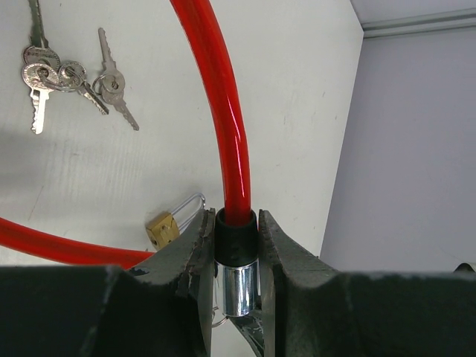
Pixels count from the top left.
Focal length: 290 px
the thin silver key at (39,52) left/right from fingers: left by 12.4 centimeters
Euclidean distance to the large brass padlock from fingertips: 14.2 centimeters
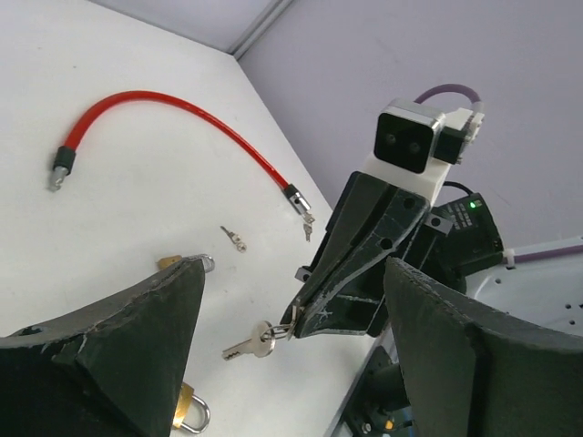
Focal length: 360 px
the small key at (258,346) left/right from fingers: left by 1.8 centimeters
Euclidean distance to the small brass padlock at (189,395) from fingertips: 23.9 centimeters
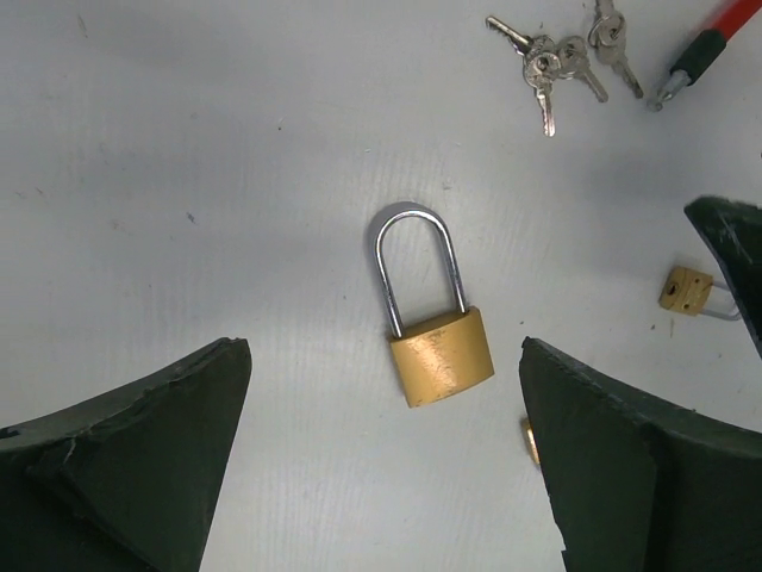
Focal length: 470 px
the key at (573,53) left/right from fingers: right by 10.2 centimeters
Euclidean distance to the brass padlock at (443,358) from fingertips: 12.7 centimeters
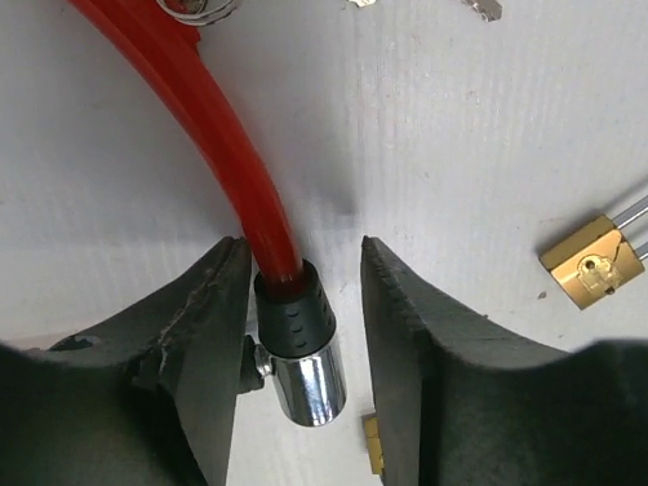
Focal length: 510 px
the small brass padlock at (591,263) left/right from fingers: right by 9.6 centimeters
